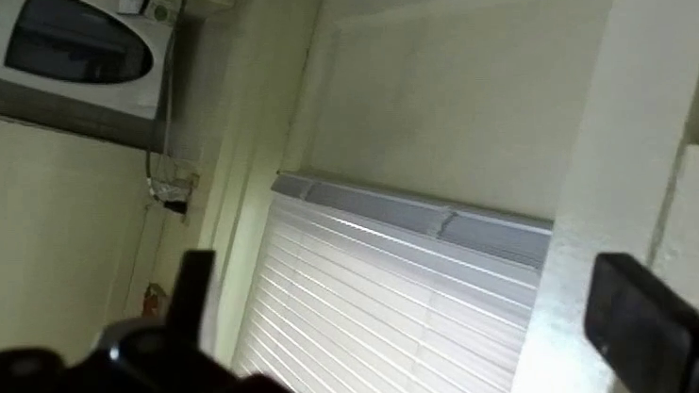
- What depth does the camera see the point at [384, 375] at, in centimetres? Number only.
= 89.2
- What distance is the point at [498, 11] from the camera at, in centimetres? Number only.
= 87.8
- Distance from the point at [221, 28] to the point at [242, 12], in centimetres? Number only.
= 11.3
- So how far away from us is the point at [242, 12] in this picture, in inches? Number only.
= 53.1
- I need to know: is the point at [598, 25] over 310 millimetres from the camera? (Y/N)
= Y
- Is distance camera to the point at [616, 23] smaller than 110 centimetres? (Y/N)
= Y
